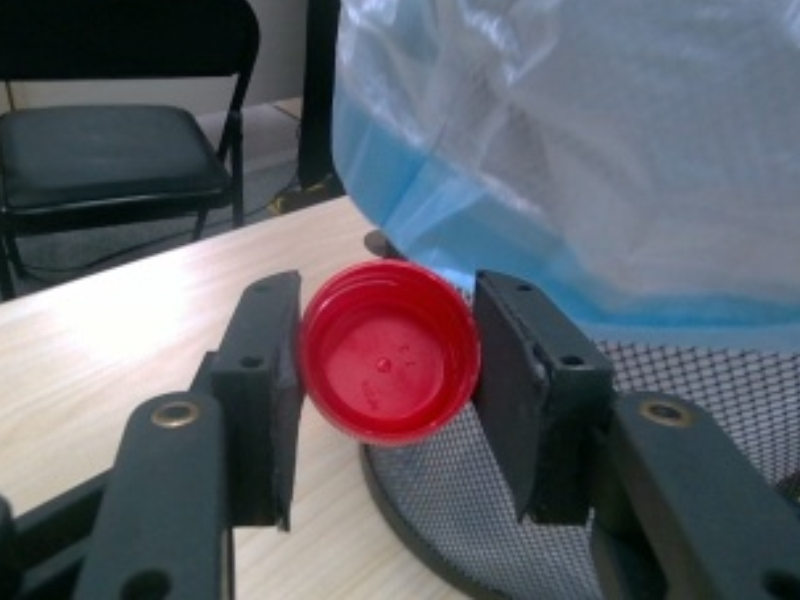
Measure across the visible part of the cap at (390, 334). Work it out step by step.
True size ~ 3.0 cm
Endpoints: (390, 262), (390, 445)
Size in pixels = 445 - 262 = 183 px
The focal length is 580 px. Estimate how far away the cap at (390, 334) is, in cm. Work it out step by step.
Distance = focal length * true size / size in pixels = 580 * 3.0 / 183 = 9.5 cm
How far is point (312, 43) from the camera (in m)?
1.51
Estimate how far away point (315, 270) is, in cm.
45.9
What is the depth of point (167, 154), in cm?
111.7
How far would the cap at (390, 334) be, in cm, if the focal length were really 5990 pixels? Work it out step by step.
Distance = focal length * true size / size in pixels = 5990 * 3.0 / 183 = 98.2 cm
